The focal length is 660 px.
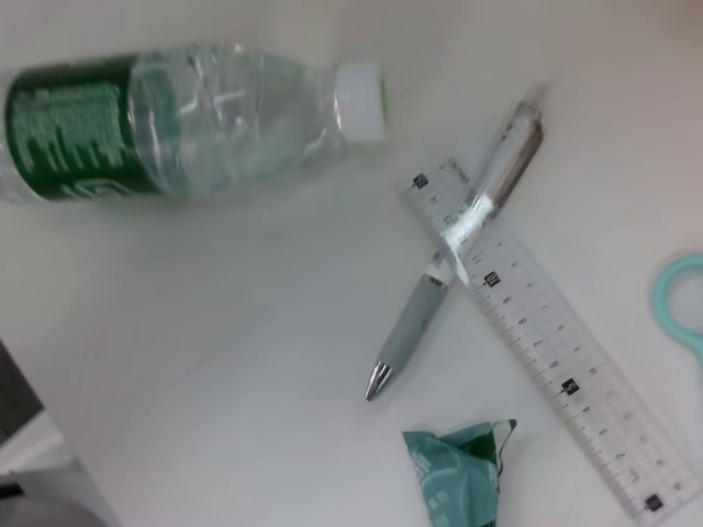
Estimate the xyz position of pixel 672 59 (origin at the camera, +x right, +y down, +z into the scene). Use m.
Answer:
(0.129, -0.084, 0.275)

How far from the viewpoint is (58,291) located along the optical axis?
0.306 meters

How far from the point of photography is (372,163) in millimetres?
290

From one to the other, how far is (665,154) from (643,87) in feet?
0.100

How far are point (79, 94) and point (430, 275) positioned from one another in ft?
0.510

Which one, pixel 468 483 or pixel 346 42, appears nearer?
pixel 468 483

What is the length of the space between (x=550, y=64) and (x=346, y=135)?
9.5 cm

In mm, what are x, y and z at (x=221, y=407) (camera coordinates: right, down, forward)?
(-57, 60, 278)

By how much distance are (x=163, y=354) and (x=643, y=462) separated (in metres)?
0.196

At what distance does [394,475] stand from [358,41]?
0.191m

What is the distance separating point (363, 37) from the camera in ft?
1.004

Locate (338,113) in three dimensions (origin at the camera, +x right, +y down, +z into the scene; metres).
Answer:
(-0.008, -0.059, 0.258)

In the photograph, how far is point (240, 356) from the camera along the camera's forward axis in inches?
11.09

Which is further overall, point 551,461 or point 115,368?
point 115,368

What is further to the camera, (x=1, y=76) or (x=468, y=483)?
(x=1, y=76)

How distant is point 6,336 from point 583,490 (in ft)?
0.839

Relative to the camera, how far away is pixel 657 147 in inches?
10.56

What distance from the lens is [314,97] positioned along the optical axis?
0.264 meters

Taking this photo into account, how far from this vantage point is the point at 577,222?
268 millimetres

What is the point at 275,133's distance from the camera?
0.264 m

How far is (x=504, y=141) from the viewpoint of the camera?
27.5 centimetres
